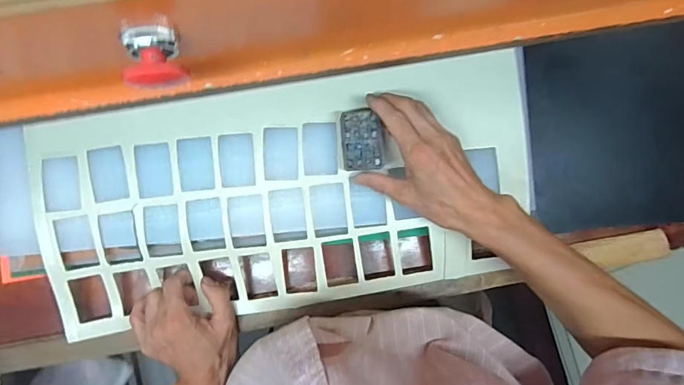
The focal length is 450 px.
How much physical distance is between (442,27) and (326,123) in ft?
0.60

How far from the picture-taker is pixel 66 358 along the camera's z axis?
0.51m

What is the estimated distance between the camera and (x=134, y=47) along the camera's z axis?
0.868ft

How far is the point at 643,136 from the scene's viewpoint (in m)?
0.55

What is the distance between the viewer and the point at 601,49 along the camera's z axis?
514 mm

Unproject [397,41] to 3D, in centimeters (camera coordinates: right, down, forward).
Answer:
(4.4, -12.1, 35.6)

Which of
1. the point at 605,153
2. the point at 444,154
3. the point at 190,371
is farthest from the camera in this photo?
the point at 605,153

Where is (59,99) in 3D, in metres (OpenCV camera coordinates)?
(-0.216, -0.071, 0.342)

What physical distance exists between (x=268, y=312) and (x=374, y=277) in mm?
128

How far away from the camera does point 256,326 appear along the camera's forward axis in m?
0.52

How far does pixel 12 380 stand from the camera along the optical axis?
3.244ft

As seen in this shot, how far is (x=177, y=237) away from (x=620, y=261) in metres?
0.51

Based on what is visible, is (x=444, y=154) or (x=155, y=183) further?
(x=155, y=183)

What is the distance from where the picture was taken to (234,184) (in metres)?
0.50

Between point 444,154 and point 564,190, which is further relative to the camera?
point 564,190

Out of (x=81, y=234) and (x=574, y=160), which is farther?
(x=574, y=160)

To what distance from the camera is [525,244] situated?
40.5 cm

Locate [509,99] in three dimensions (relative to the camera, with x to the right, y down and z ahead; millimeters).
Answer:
(190, -105, 507)

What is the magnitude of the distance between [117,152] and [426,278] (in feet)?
1.23

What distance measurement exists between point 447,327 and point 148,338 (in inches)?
12.49

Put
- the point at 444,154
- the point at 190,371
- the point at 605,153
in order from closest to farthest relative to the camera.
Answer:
the point at 444,154
the point at 190,371
the point at 605,153

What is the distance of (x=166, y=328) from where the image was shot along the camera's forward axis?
470 mm

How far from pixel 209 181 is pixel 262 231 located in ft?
0.27
